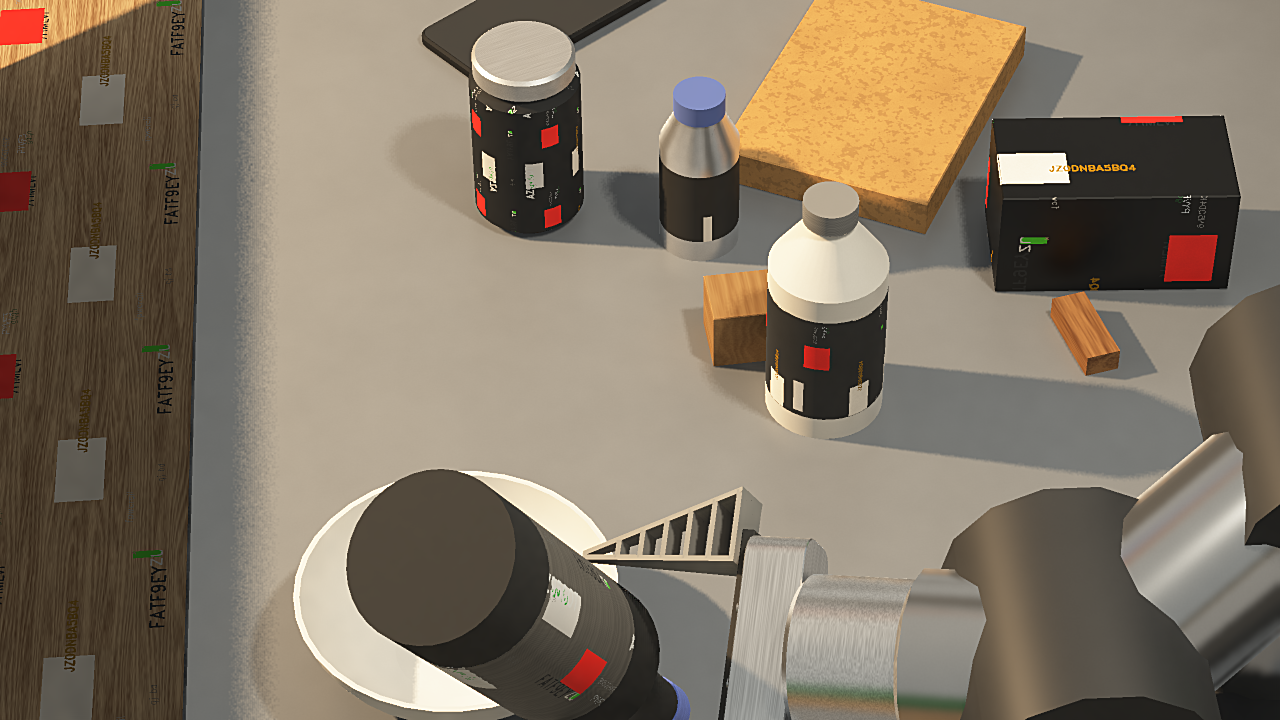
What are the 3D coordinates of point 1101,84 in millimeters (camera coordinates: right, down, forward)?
(286, -171, 2096)

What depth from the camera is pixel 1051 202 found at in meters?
1.912

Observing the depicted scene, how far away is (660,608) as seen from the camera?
1.785m

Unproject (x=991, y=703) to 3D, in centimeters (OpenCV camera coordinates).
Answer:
(14.6, 14.3, 140.5)

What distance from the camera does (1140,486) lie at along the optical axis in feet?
6.057

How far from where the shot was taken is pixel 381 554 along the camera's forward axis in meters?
1.414

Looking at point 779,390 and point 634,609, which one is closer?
point 634,609

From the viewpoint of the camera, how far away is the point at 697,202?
1951 mm

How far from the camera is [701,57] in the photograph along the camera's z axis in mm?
2120

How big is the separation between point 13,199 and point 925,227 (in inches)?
46.91

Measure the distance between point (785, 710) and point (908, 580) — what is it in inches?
3.07

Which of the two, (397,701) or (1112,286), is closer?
(397,701)

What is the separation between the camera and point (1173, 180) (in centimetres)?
192.0

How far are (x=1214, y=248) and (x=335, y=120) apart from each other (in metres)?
0.542

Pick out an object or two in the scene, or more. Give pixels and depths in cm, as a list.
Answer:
- block (1085, 333): 191.4 cm

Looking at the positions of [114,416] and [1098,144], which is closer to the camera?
[1098,144]

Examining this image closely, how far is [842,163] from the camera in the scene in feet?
6.587

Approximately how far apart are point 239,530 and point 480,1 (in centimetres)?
46.7
